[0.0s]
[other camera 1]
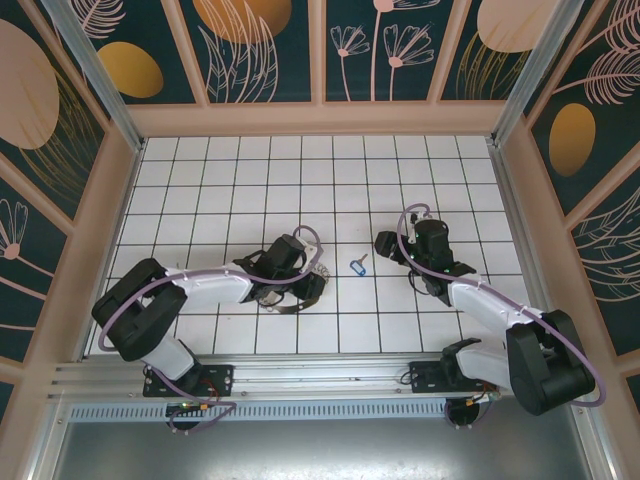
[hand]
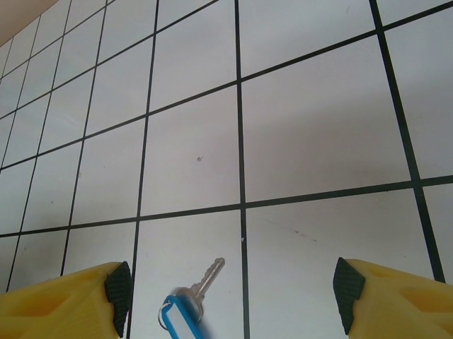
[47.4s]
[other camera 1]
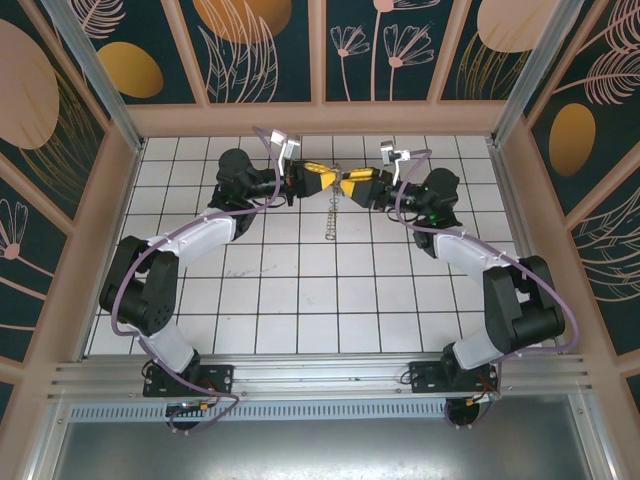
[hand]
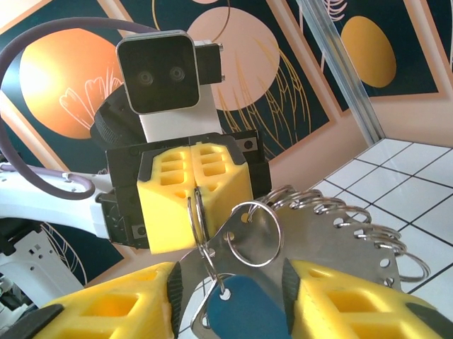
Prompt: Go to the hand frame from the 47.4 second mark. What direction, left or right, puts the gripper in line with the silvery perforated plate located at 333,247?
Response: Right.

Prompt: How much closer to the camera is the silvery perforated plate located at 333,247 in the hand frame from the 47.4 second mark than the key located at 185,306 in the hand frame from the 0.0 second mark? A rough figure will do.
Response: 71mm.

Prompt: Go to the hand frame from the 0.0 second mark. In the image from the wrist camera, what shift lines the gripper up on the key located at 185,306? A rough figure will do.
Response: 29mm left; 90mm down.

